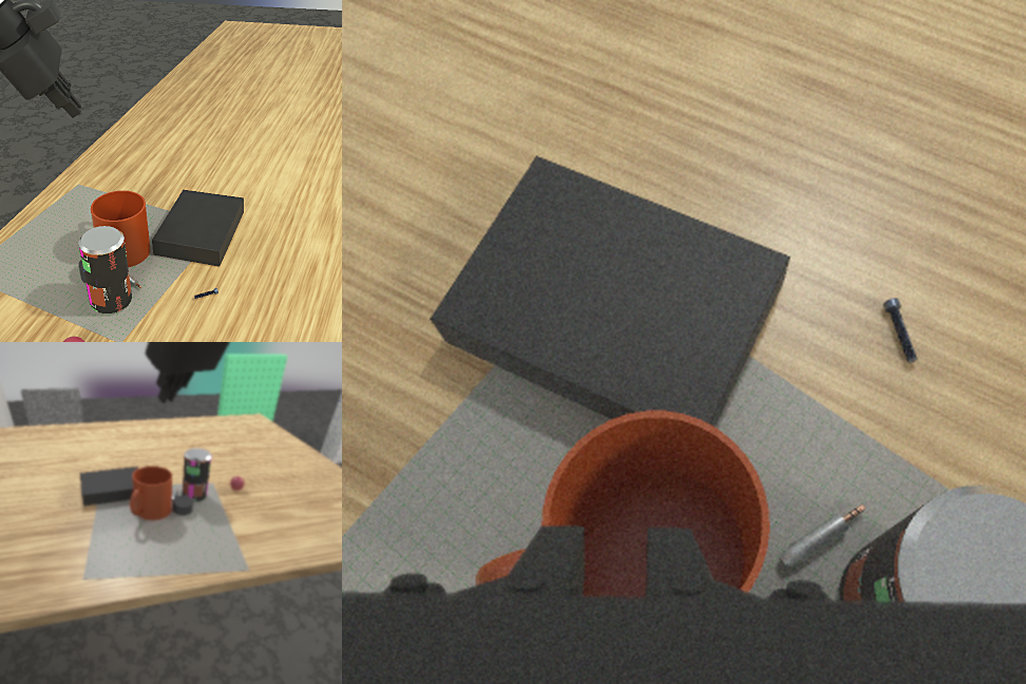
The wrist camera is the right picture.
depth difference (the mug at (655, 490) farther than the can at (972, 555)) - 5 inches
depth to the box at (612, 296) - 16 inches
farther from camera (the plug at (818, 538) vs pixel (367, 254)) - pixel (367, 254)
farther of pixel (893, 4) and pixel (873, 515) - pixel (893, 4)
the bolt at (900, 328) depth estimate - 17 inches
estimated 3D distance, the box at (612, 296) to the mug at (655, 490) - 4 inches
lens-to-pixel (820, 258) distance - 18 inches
